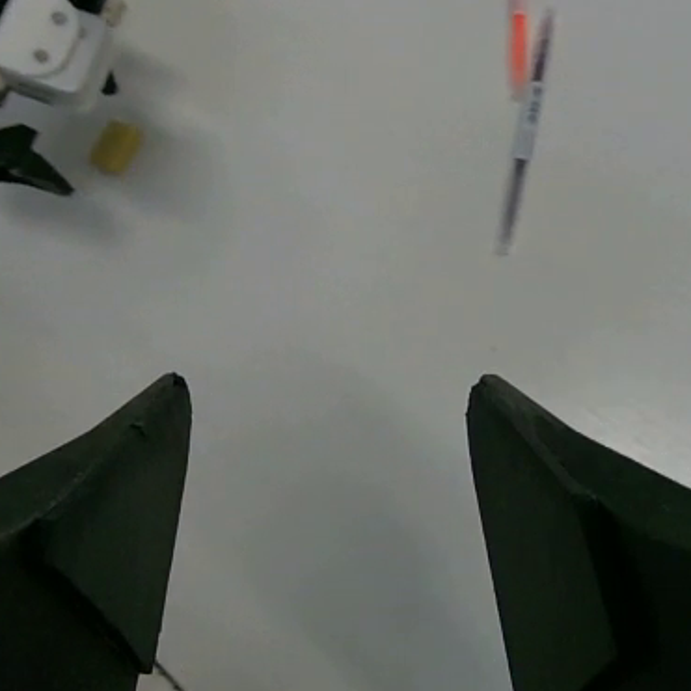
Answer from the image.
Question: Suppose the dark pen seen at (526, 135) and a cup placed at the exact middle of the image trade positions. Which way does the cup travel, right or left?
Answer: Right

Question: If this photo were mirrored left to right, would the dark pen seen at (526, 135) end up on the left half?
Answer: Yes

